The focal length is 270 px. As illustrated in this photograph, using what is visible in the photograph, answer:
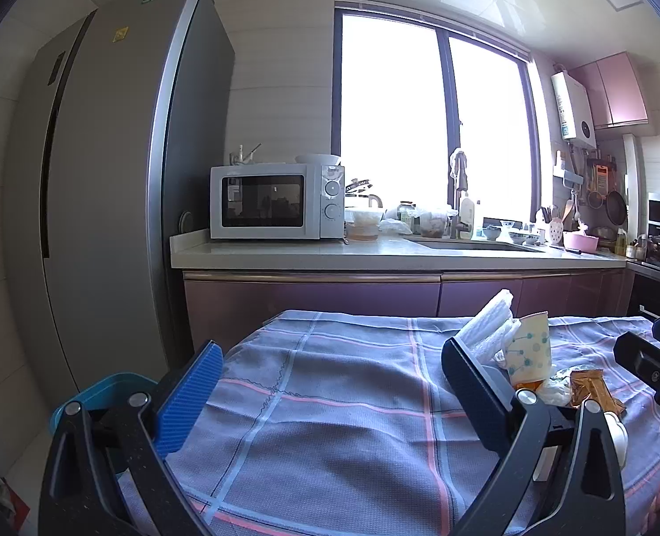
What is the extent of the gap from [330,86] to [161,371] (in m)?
1.361

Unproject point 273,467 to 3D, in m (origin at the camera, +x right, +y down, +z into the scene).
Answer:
(-0.046, 0.163, 0.175)

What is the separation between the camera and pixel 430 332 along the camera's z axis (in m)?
0.431

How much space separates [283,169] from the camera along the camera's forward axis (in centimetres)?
82.1

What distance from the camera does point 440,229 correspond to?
119.9 centimetres

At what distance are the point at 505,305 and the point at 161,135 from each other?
2.671ft

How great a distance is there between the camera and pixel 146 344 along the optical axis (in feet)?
2.003

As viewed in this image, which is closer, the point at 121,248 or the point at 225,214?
the point at 121,248

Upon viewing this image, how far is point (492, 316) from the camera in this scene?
0.297m

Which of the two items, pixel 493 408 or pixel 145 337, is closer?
pixel 493 408

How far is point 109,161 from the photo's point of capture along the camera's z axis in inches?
19.58

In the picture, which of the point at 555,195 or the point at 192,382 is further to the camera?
the point at 555,195

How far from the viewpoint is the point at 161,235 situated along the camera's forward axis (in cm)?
62.0

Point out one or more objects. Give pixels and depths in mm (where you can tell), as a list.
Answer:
- blue bin (102, 390)
- microwave (276, 202): 851 mm
- counter (372, 255): 701 mm
- tall grey fridge (107, 199): 519 mm

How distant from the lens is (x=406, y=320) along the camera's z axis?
1.554 feet

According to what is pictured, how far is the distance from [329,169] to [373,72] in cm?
87.8

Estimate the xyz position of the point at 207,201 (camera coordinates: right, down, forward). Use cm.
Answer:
(-47.6, -25.8, 95.7)

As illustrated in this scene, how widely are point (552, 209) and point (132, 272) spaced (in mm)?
2055
